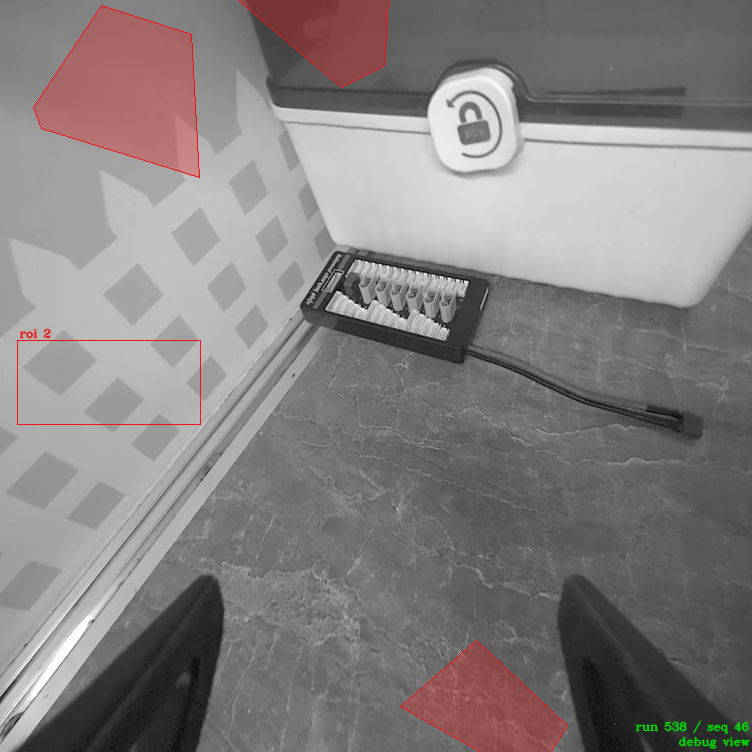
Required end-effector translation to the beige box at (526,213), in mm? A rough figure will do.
right 96, up 46, forward 233
